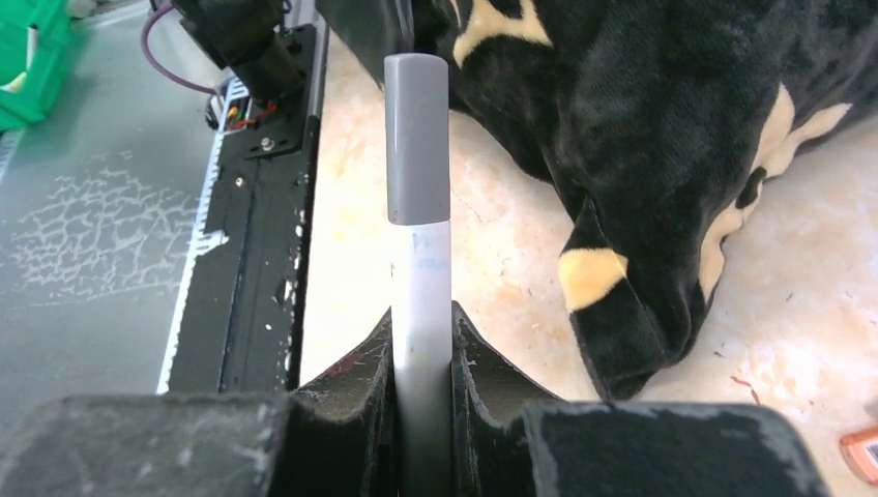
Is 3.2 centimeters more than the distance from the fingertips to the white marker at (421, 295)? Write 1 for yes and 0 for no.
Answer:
0
